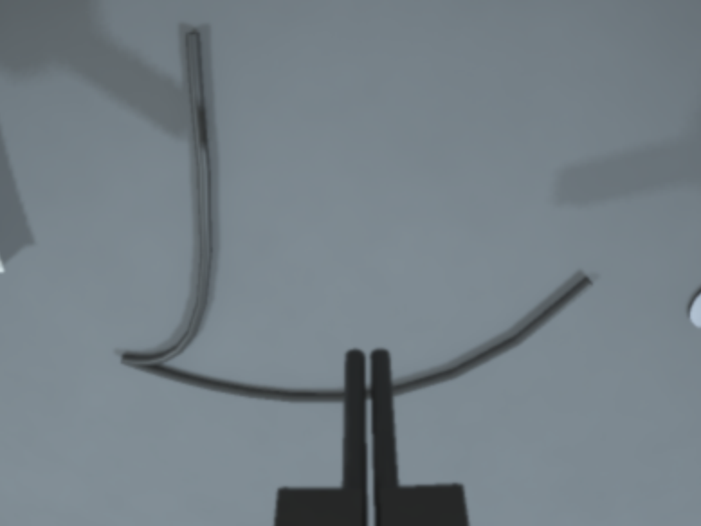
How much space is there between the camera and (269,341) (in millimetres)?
202

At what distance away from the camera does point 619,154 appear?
149mm

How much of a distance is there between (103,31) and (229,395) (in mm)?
162

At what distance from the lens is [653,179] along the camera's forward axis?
15.3 cm

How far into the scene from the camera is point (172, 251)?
0.584ft

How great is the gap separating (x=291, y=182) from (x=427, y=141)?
0.046 metres

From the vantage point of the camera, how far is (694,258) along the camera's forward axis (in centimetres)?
16.9

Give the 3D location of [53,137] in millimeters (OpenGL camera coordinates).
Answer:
(-103, 46, -152)

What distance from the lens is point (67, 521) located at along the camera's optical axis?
32.5cm

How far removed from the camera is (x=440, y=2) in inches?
5.04

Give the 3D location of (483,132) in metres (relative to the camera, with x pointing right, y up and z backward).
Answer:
(0.041, 0.041, -0.149)

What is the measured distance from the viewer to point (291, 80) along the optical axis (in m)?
0.143

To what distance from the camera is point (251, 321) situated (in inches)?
7.71

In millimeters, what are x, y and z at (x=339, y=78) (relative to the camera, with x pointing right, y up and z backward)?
(-3, 55, -142)
